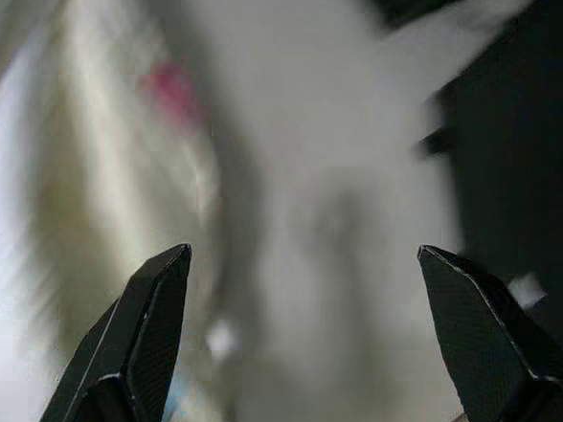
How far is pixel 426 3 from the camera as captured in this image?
0.825m

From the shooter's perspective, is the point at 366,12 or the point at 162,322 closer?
the point at 162,322

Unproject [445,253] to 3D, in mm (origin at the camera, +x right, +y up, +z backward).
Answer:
(44, -12, -108)

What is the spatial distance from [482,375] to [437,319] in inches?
0.94

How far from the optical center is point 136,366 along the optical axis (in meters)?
0.070

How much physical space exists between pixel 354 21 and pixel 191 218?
2.036 ft

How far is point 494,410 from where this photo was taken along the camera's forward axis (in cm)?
7.8

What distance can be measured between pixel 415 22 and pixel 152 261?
895mm

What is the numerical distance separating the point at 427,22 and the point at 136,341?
3.061 feet

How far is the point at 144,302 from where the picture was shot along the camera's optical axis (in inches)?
3.15

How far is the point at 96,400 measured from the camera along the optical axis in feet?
0.213

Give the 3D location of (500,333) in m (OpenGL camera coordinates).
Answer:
(0.041, -0.023, -0.076)

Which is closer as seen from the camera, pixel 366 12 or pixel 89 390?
pixel 89 390

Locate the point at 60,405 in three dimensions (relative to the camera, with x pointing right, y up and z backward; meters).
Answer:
(-0.036, -0.031, -0.063)

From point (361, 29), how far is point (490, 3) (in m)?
0.278

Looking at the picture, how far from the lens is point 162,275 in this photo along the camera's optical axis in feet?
0.288

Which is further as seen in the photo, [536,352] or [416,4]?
[416,4]

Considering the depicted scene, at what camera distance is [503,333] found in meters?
0.075

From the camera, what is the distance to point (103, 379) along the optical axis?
66 millimetres

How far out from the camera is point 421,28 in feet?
2.742
